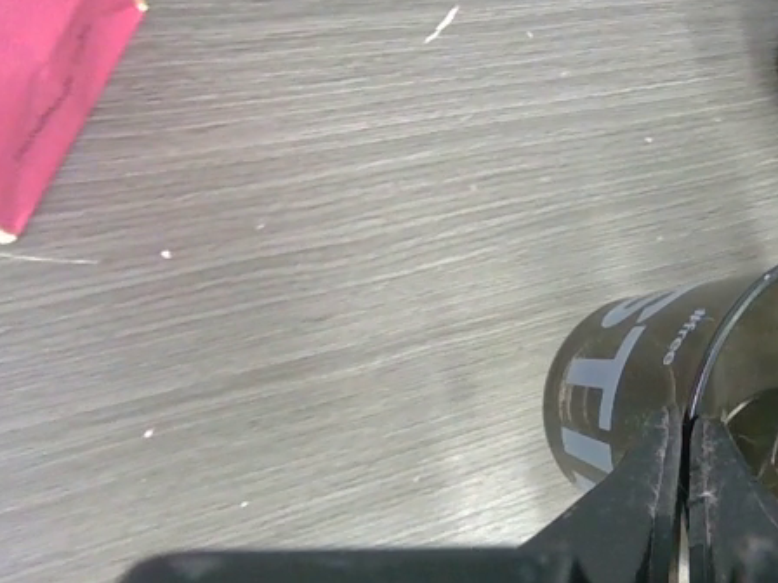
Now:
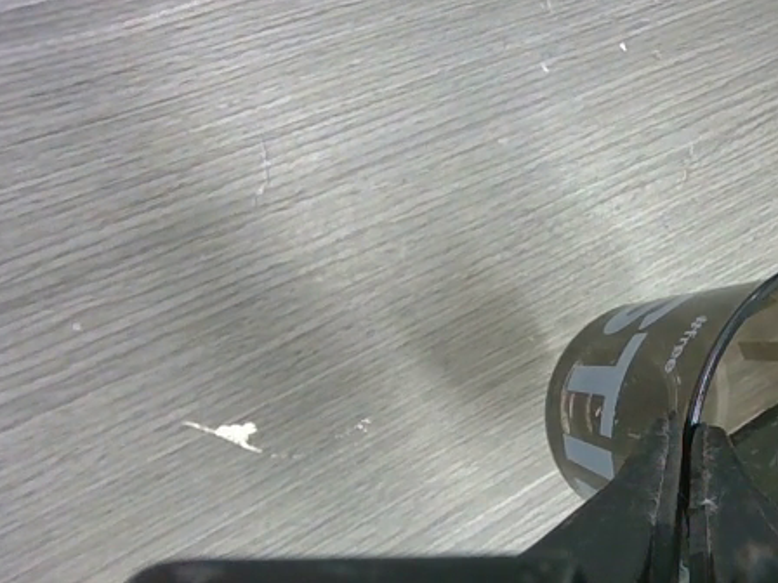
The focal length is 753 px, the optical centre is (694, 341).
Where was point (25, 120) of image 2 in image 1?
[284, 427]
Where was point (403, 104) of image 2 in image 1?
[524, 423]
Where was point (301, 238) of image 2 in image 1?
[436, 515]
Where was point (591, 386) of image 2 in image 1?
moved
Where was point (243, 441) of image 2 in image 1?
out of view
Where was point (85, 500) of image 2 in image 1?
out of view
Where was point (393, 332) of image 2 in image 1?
out of view
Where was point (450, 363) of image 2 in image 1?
out of view
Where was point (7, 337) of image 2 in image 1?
hidden
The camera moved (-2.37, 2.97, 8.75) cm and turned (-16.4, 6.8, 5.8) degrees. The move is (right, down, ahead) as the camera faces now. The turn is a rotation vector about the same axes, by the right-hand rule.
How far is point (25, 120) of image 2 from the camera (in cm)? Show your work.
Match in image 1: (284, 427)
Lens distortion: too large to triangulate
Depth by eye ≈ 20.7 cm
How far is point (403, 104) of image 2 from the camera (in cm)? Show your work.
Match in image 1: (524, 423)
Lens distortion: small
With the camera's turn undone = (524, 423) rotated by (16.4, -6.8, -5.8) degrees = (424, 227)
Disparity in y = 227 − 104 = 123 px
Pixels from centre = 227 − 341 = -114 px
Depth = (focal length × move down − pixels from centre × move ahead) ÷ disparity = (753 × 2.97 − (-114) × 8.75) ÷ 123 = (2236.41 − (-997.5)) ÷ 123 = 3233.91 ÷ 123 = 26.3 cm
